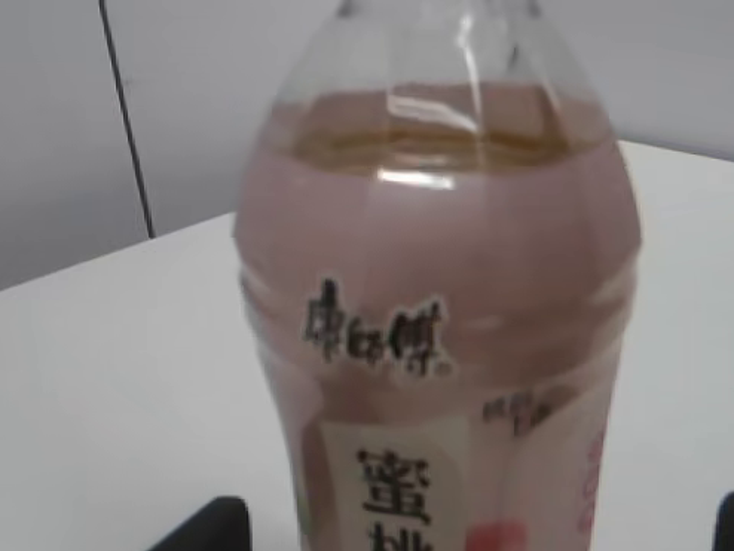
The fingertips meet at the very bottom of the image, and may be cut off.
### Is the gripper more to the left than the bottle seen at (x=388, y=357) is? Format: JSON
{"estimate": false}

